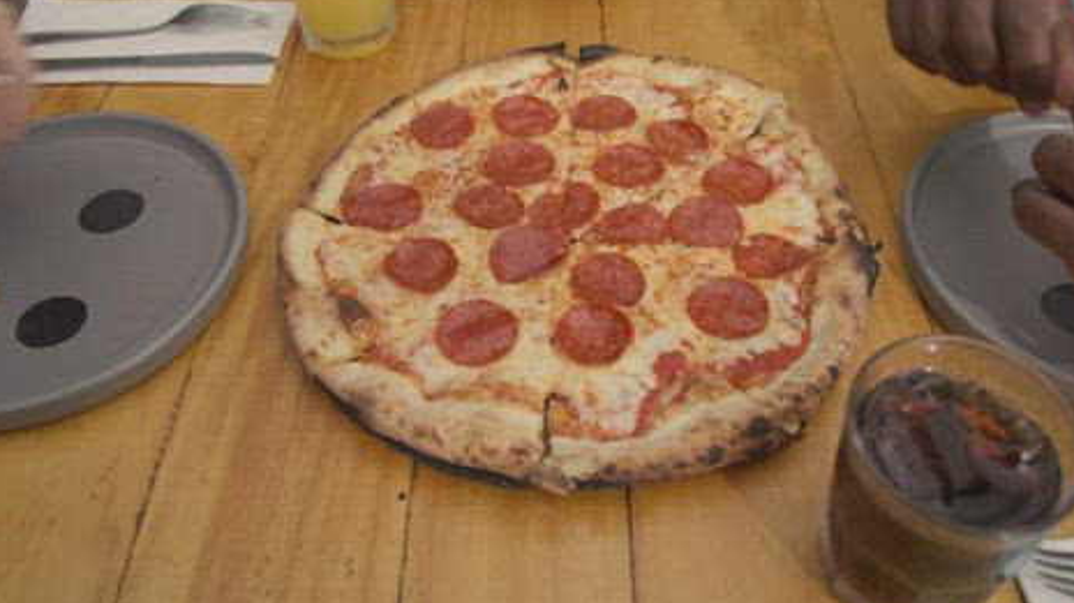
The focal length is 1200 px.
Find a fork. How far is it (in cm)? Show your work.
Position in the image: (174, 21)
Edge pixels: (21, 38), (269, 17)
Size in the image = sqrt((269 - 21)^2 + (38 - 17)^2) = 249 px
Actual size ≈ 16.8 cm
Depth = focal length * actual size / size in the image = 1200 * 16.8 / 249 = 81.0 cm
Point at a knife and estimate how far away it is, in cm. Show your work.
Position in the image: (155, 61)
Edge pixels: (38, 63), (273, 58)
Size in the image = sqrt((273 - 38)^2 + (63 - 58)^2) = 235 px
Actual size ≈ 15.5 cm
Depth = focal length * actual size / size in the image = 1200 * 15.5 / 235 = 79.1 cm
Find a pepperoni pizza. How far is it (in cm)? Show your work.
Position in the image: (578, 269)
Edge pixels: (282, 269), (874, 273)
Size in the image = sqrt((874 - 282)^2 + (273 - 269)^2) = 592 px
Actual size ≈ 31.3 cm
Depth = focal length * actual size / size in the image = 1200 * 31.3 / 592 = 63.4 cm
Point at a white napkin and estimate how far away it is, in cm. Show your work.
Position in the image: (153, 40)
Edge pixels: (19, 31), (282, 45)
Size in the image = sqrt((282 - 19)^2 + (45 - 31)^2) = 263 px
Actual size ≈ 17.9 cm
Depth = focal length * actual size / size in the image = 1200 * 17.9 / 263 = 81.7 cm
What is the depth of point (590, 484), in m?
0.534
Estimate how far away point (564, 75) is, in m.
0.746
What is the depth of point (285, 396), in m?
0.600
